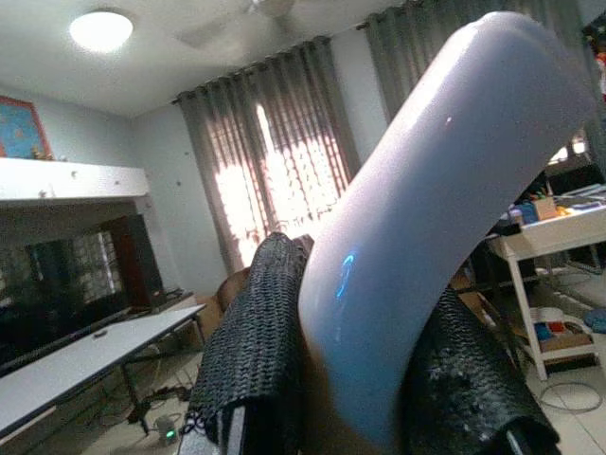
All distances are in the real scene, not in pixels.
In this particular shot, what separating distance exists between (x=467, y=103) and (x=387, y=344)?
4.1 centimetres

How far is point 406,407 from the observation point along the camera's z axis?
0.195 feet

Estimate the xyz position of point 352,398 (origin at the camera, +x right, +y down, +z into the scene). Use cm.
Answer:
(0.8, 2.8, 6.2)

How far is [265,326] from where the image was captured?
2.41 inches

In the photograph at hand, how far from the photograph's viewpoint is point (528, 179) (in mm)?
67

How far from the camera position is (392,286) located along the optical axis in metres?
0.060

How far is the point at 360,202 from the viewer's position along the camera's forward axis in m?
0.065

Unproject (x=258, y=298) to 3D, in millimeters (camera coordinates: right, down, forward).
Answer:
(-8, 13, 67)

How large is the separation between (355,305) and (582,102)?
2.07 inches

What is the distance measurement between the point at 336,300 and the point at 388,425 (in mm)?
23

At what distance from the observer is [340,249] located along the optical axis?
6.4 cm

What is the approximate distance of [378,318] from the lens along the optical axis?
6.0cm

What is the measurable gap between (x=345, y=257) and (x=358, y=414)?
2.6 centimetres

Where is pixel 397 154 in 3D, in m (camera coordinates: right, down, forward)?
(0.016, -0.012, 0.064)

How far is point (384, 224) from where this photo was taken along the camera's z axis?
0.062 m

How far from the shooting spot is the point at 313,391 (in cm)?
6.4
